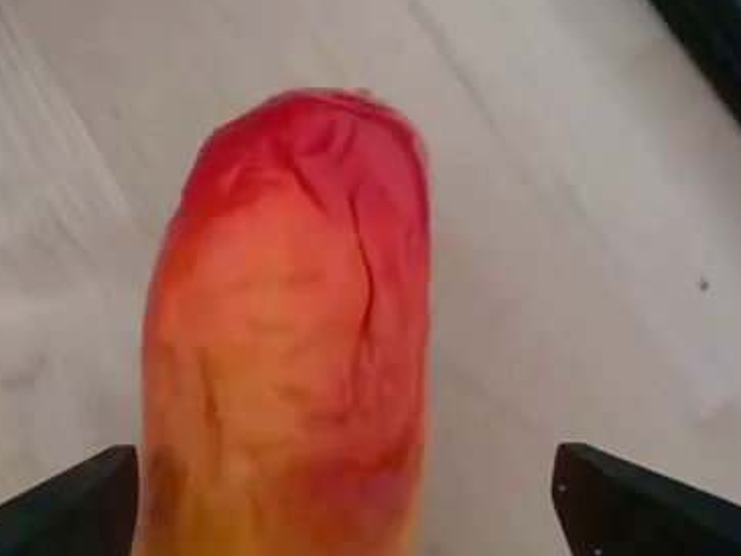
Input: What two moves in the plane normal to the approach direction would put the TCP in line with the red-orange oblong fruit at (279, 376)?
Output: Move 0.011 meters to the left and 0.016 meters up to align with the red-orange oblong fruit at (279, 376).
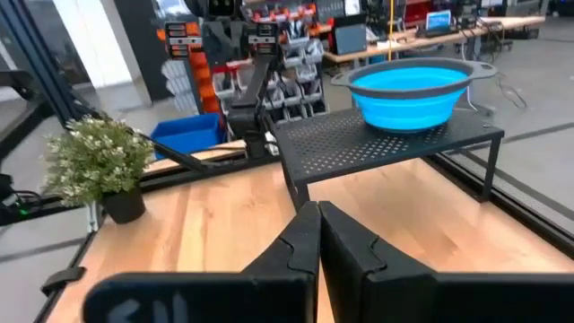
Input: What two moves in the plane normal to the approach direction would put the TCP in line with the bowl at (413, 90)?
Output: Move 0.157 meters to the right and 0.010 meters up to align with the bowl at (413, 90).
